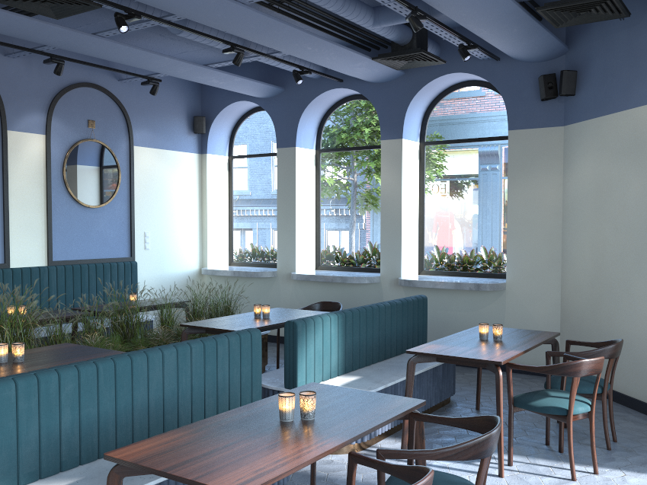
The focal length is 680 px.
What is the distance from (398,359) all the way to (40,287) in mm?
4353

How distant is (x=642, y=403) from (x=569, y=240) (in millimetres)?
1847

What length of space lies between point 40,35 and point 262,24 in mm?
2096

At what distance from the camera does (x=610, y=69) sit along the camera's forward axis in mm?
6394

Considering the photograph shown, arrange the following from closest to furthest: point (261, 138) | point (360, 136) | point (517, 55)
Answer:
point (517, 55) → point (360, 136) → point (261, 138)

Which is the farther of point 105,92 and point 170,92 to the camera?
point 170,92

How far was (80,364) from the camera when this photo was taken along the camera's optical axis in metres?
3.33

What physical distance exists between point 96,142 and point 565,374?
638 cm

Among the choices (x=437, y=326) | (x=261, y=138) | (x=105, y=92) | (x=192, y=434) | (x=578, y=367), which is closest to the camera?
(x=192, y=434)

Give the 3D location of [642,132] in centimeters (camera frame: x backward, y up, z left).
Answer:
(-595, 96, -278)

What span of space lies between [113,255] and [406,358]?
4479 millimetres

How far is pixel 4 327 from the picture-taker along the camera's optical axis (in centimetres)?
520

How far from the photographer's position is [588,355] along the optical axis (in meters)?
4.88

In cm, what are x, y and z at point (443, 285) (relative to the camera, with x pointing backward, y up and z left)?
(-762, -48, -136)

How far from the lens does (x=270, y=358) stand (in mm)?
8212

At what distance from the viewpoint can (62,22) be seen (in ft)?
24.9

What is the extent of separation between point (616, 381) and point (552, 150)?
8.11ft

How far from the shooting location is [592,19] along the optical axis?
579 cm

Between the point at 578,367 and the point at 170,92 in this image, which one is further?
the point at 170,92

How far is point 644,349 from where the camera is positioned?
5.90m

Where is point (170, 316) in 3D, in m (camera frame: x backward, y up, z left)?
(-6.73, -0.74, 1.53)

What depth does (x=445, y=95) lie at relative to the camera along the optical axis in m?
8.40
